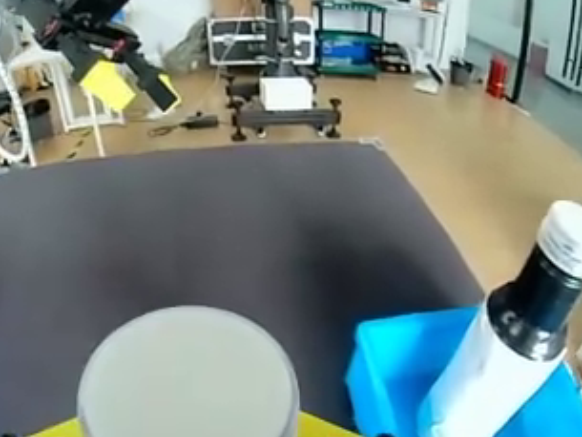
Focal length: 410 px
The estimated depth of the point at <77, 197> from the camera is 0.51 m.
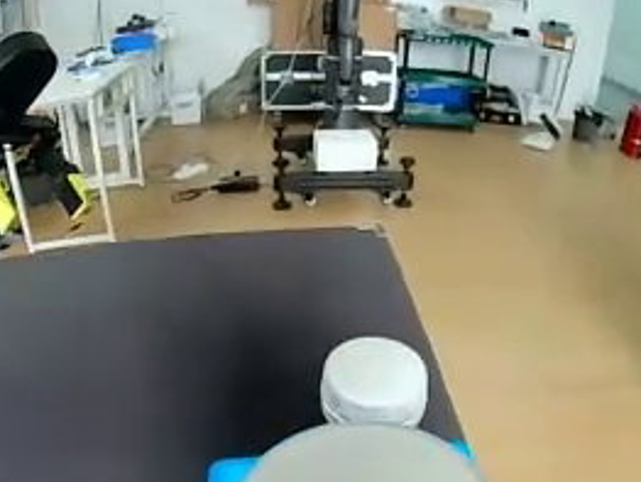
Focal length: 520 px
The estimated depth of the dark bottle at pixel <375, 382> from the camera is 0.18 m.
